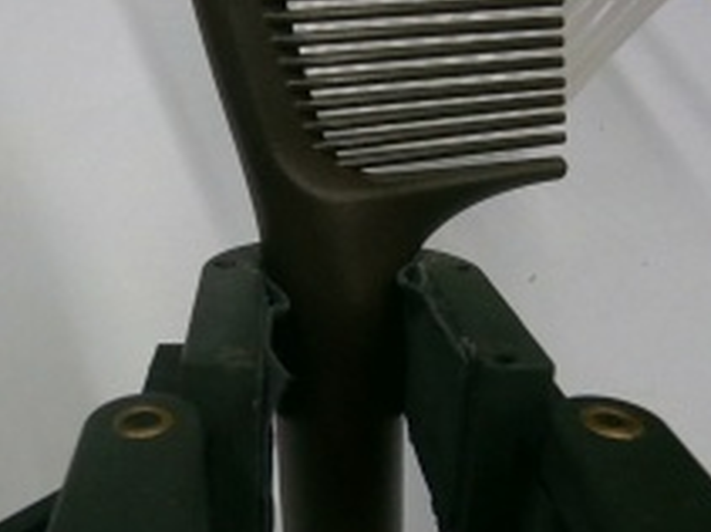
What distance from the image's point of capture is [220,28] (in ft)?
0.240

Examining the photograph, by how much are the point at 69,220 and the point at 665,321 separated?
0.611 feet

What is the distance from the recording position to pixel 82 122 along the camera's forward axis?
8.61 inches

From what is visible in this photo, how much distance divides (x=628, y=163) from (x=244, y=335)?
0.226 metres

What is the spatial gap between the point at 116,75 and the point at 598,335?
17.2 cm

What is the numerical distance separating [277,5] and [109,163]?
6.15 inches

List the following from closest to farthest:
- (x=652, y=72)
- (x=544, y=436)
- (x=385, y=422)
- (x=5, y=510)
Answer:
(x=544, y=436)
(x=385, y=422)
(x=5, y=510)
(x=652, y=72)

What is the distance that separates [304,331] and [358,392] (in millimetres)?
10

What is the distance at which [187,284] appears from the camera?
0.204 metres

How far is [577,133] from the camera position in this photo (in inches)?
10.64

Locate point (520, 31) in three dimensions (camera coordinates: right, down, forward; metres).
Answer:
(0.018, -0.026, 0.084)

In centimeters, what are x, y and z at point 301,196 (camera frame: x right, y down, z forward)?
(-0.6, -0.7, 7.9)

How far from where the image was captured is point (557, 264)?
0.242m

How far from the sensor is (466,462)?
74 mm

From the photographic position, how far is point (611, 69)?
29.0 centimetres

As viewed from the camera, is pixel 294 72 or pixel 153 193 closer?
pixel 294 72

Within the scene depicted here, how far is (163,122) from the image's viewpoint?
0.227m

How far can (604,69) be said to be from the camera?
0.289 m

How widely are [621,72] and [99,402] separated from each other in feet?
0.742

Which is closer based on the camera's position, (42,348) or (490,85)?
(490,85)

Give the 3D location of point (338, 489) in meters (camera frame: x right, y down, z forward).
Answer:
(-0.002, 0.028, 0.093)

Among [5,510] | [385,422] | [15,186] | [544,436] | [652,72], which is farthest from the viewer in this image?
[652,72]

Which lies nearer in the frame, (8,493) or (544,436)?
(544,436)
